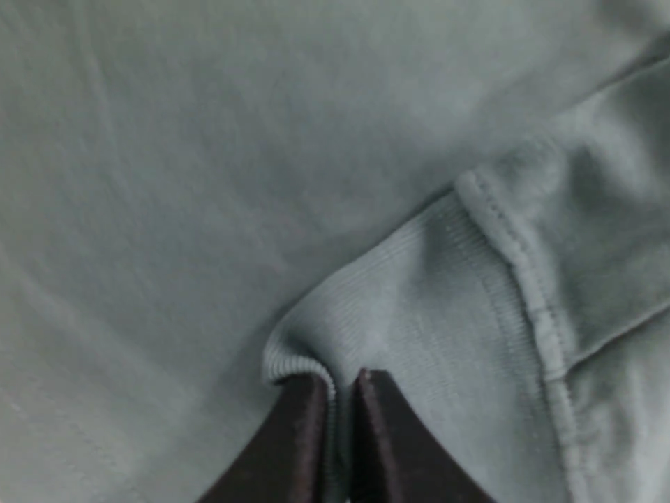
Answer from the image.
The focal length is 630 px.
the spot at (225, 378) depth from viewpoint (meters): 0.123
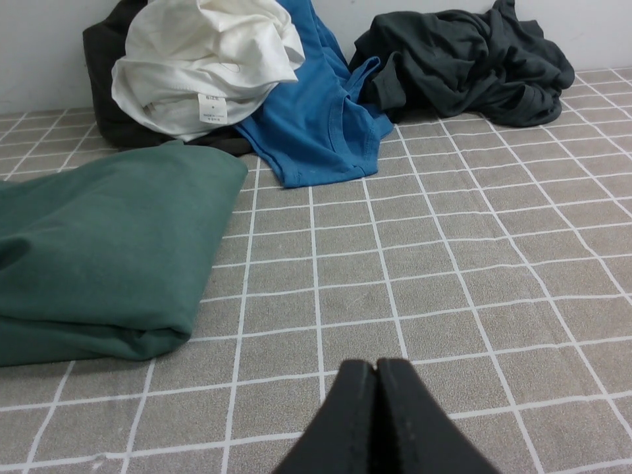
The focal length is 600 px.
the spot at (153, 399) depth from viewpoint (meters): 0.324
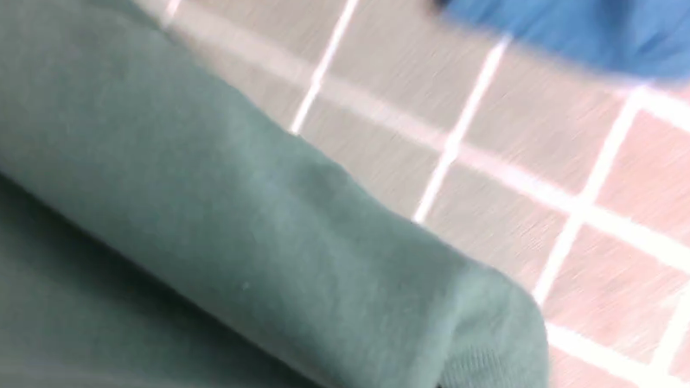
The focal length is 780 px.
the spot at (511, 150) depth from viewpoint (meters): 0.243
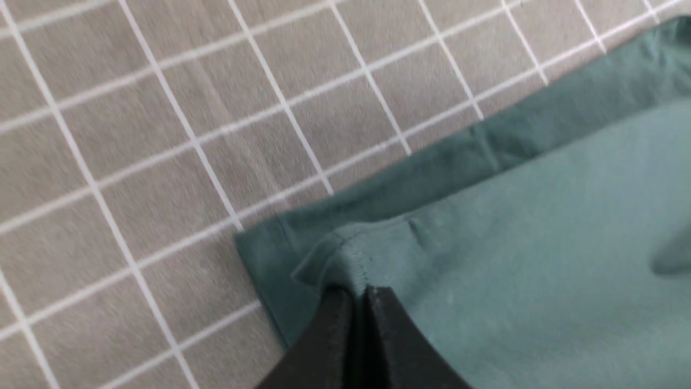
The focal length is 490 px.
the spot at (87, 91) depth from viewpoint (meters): 0.227
